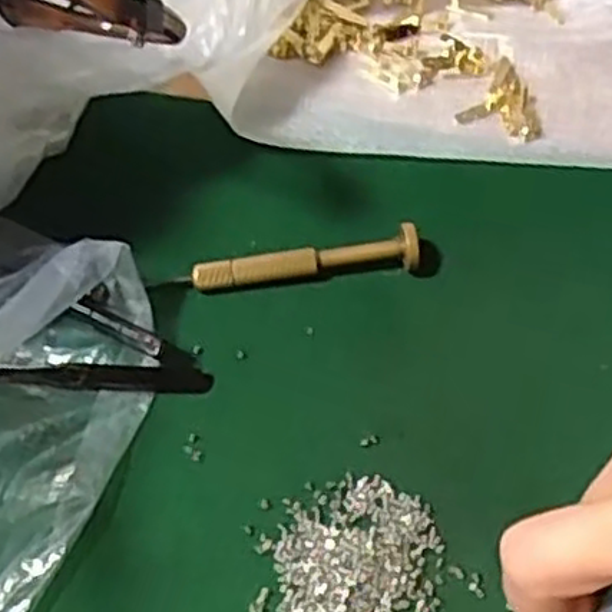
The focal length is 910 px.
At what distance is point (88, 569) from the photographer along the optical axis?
0.840 feet

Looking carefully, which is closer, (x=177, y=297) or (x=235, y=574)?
(x=235, y=574)

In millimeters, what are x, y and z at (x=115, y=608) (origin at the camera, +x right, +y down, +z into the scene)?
(-52, 83, 248)

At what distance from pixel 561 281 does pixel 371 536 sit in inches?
4.44

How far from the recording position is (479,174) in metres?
0.330

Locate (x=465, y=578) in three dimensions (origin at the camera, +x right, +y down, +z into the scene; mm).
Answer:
(44, 76, 250)

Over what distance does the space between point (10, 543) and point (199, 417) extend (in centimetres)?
6.4

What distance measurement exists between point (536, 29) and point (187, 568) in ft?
0.819

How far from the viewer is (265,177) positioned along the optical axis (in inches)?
12.85

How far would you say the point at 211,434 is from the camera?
0.275 metres

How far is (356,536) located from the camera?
0.840 ft

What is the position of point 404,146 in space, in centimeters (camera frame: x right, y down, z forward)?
(3.6, -5.7, 33.2)

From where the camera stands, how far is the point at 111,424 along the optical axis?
0.907ft

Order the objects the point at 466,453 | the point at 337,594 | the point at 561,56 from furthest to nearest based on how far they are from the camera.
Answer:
the point at 561,56, the point at 466,453, the point at 337,594

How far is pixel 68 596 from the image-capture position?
252 mm

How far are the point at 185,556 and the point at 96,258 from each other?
92mm

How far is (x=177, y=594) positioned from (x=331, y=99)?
19.0 cm

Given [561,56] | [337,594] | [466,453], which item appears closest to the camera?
[337,594]

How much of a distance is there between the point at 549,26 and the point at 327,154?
0.368ft

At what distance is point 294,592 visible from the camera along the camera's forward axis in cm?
24.8

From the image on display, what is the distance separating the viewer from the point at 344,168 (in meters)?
0.330

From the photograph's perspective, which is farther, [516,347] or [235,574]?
[516,347]

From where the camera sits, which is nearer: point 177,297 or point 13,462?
point 13,462
